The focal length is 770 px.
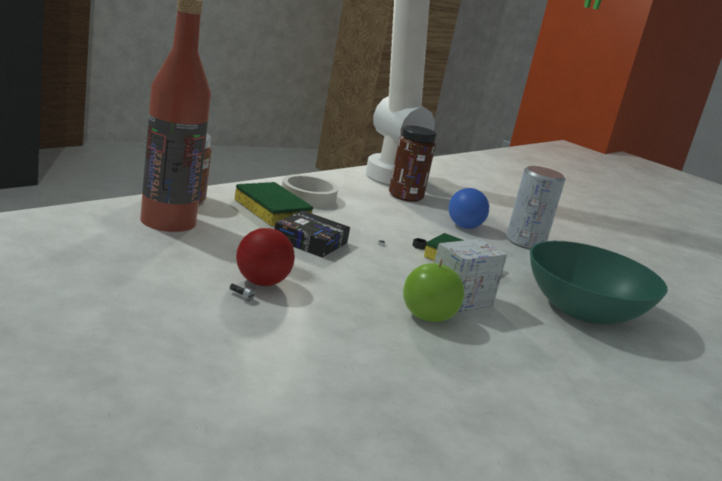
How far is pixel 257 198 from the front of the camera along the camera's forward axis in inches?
45.09

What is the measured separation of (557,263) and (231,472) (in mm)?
638

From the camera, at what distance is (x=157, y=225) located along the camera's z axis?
103.5 centimetres

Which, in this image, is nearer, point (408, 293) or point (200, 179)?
point (408, 293)

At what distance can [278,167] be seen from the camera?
4028 mm

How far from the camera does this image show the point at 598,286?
3.608 feet

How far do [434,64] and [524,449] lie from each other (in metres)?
3.521

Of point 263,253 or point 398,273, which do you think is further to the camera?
point 398,273

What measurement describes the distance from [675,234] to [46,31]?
9.639 feet

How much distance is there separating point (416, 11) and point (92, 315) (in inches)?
30.47

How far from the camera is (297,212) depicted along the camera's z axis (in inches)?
44.99

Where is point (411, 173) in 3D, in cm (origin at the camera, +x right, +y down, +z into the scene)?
(8.6, -11.4, 132.5)

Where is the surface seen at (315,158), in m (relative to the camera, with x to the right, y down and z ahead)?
(-0.254, -0.460, 4.322)

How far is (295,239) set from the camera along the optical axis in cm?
106.2

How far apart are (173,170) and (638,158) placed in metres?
1.432

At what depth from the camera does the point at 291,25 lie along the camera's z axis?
412.0cm

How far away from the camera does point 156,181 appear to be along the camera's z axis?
39.91 inches

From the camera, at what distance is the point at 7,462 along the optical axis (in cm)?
58.4

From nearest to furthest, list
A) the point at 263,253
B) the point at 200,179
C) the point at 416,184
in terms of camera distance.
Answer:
the point at 263,253 < the point at 200,179 < the point at 416,184

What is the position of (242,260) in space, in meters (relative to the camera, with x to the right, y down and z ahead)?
(-0.139, 0.023, 0.908)

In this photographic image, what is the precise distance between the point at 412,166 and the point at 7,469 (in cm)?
87.4

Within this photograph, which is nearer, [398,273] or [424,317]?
[424,317]

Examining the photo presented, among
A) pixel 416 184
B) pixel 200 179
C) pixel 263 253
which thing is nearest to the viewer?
pixel 263 253
